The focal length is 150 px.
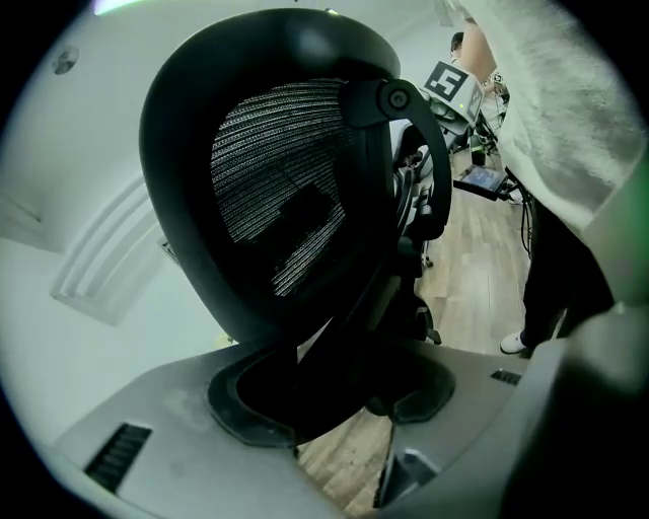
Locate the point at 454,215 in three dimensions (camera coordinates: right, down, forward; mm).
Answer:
(1458, -497, 1411)

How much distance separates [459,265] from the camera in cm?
102.9

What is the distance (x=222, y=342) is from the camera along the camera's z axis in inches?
39.04

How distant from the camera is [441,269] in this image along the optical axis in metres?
1.14

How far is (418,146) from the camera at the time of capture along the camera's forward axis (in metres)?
0.21

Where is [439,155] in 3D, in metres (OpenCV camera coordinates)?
(0.177, -0.162, 0.180)

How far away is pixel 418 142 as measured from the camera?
203 mm

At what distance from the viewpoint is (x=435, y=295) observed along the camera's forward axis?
1.03 meters

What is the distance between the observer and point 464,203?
4.598ft

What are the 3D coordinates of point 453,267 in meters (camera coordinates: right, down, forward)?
(1.055, 0.068, 1.059)

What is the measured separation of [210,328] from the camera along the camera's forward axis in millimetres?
1100

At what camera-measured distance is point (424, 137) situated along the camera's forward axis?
18.1 cm
